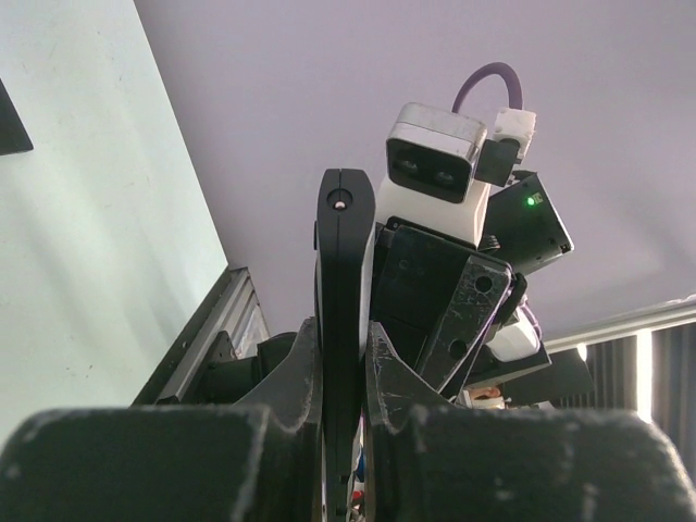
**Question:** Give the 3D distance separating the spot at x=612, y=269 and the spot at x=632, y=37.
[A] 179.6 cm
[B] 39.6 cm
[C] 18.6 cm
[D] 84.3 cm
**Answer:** B

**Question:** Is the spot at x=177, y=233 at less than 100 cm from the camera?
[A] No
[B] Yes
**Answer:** B

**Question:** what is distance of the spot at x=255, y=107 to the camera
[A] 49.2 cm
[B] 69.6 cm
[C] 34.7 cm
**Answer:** B

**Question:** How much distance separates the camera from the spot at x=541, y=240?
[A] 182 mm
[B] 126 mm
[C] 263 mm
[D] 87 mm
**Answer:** C

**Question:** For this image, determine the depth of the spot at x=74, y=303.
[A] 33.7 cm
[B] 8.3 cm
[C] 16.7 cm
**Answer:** A

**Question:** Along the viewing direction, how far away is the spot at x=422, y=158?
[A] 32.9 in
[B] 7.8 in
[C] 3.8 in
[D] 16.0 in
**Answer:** B

